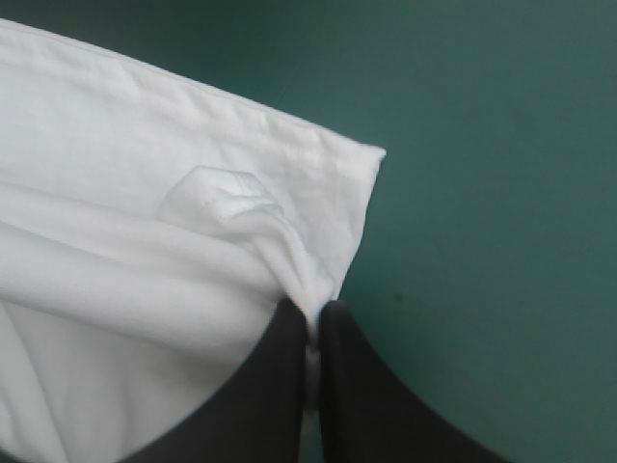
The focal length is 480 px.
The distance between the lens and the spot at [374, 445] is 63 mm.
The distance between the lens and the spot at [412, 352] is 217 mm.
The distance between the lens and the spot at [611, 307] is 213 mm.
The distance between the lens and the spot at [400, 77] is 241 mm.
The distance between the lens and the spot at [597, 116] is 229 mm.
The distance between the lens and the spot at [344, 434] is 67 mm.
